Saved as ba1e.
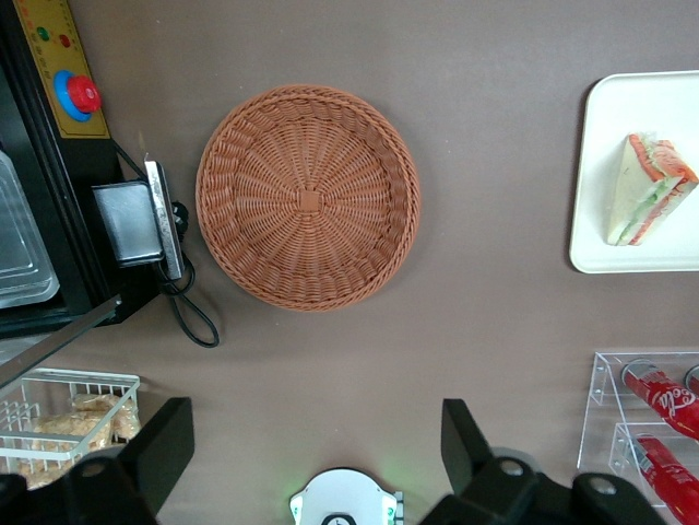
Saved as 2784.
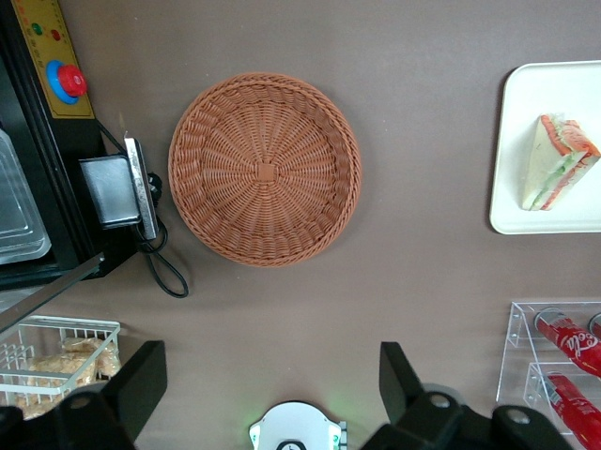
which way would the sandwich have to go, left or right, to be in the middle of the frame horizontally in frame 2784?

left

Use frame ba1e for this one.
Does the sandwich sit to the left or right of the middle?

right

